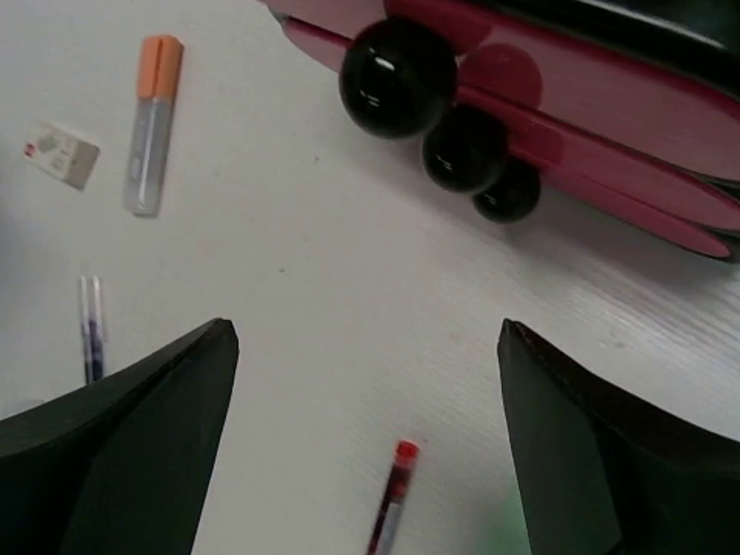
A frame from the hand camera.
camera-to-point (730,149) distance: 117 mm
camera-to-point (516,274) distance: 286 mm
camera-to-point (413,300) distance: 307 mm
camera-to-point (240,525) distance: 337 mm
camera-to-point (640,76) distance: 108 mm
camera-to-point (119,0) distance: 432 mm
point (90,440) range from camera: 80 mm
